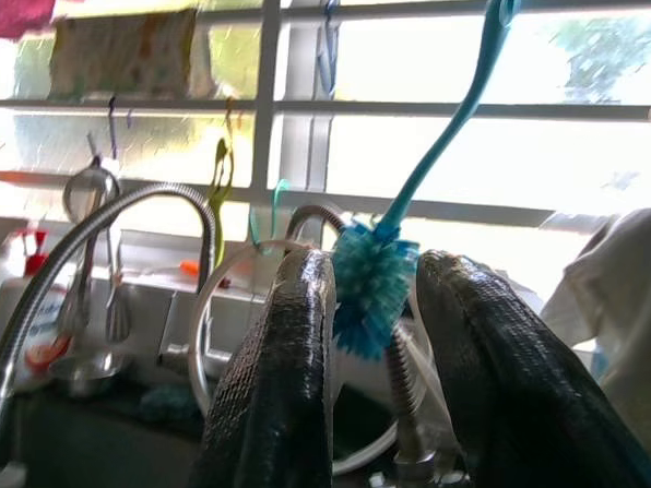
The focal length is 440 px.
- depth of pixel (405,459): 0.275 m
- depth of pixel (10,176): 0.637 m
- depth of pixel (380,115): 0.490 m
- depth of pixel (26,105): 0.618 m
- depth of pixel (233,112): 0.523 m
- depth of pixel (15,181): 0.634 m
